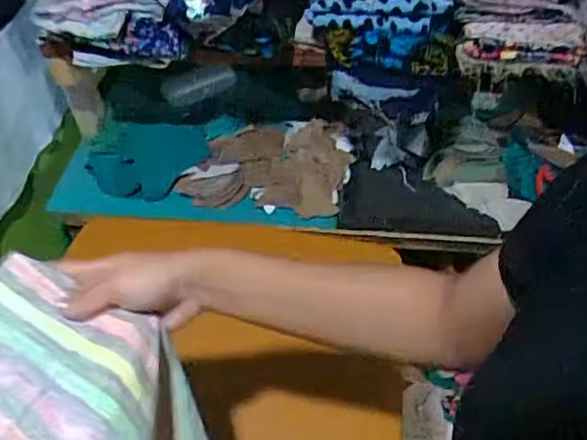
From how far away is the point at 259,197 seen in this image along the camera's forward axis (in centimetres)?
103.5

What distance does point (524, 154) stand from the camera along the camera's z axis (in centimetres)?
102.5

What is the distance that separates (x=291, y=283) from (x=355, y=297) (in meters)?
0.050

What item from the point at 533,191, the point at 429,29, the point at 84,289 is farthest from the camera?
the point at 533,191

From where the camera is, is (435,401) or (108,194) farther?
(108,194)

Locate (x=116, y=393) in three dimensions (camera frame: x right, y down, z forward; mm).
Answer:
(-116, 114, 393)

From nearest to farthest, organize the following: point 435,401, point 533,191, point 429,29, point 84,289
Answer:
point 84,289 < point 435,401 < point 429,29 < point 533,191

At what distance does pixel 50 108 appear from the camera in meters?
1.152

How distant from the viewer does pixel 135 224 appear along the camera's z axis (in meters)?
0.917

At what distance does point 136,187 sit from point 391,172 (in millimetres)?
459

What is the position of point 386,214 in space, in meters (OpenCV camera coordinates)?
(0.158, -0.010, 1.004)

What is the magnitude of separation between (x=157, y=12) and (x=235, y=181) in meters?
0.335

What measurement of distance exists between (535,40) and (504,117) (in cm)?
30.0

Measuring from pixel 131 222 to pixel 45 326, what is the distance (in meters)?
0.514

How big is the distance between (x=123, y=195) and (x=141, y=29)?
0.345 metres

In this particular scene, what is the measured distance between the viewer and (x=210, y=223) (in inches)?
37.52

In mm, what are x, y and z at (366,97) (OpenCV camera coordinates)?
(103, -173, 823)

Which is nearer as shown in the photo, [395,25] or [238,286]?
[238,286]

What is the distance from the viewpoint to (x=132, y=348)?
0.418 m

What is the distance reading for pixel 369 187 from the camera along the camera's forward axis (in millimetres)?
1047

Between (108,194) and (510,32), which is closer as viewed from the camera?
(510,32)

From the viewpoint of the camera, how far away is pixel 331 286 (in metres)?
0.459

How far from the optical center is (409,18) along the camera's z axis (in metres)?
0.781
